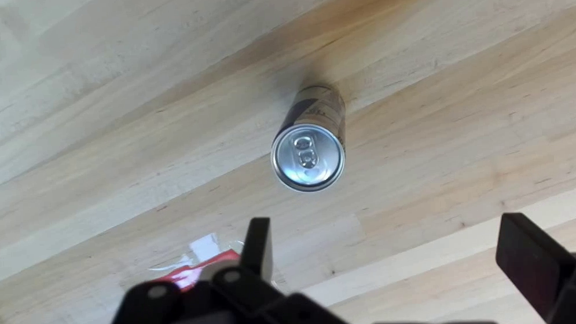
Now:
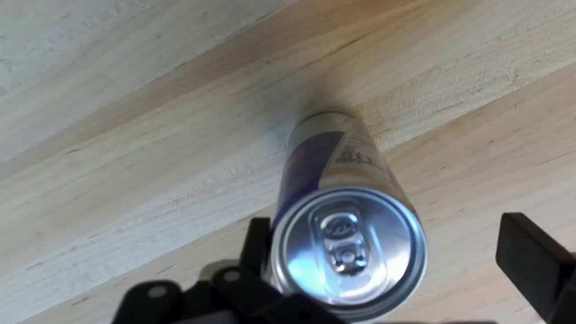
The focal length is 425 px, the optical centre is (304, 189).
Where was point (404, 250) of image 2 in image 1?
[335, 158]
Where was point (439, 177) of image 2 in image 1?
[390, 129]
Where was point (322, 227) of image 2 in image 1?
[294, 144]
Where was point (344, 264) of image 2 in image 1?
[305, 162]
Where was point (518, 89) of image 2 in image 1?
[439, 71]
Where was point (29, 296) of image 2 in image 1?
[130, 204]
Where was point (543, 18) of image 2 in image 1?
[452, 26]
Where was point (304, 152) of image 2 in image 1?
[294, 111]
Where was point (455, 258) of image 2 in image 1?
[403, 183]
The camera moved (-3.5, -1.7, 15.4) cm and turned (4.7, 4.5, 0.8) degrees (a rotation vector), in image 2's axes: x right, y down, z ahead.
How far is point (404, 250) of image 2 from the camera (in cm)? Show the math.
Same point in image 1: (335, 158)
Lens distortion: small
Corrected for the turn = (335, 158) rotated by (-4.7, -4.5, -0.8) degrees = (301, 193)
Shift in x = 301 − 404 = -103 px
Pixels from centre = 301 − 304 = -3 px
Depth = (focal length × move right − pixels from centre × move ahead) / shift = (425 × (-3.5) − (-3) × 15.4) / (-103) = (-1487.5 − (-46.2)) / (-103) = -1441.3 / (-103) = 14.0 cm
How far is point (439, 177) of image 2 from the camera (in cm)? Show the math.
Same point in image 1: (390, 129)
Lens distortion: small
Corrected for the turn = (390, 129) rotated by (-4.7, -4.5, -0.8) degrees = (355, 164)
Shift in x = 355 − 439 = -84 px
Pixels from centre = 355 − 304 = 51 px
Depth = (focal length × move right − pixels from centre × move ahead) / shift = (425 × (-3.5) − 51 × 15.4) / (-84) = (-1487.5 − 785.4) / (-84) = -2272.9 / (-84) = 27.1 cm
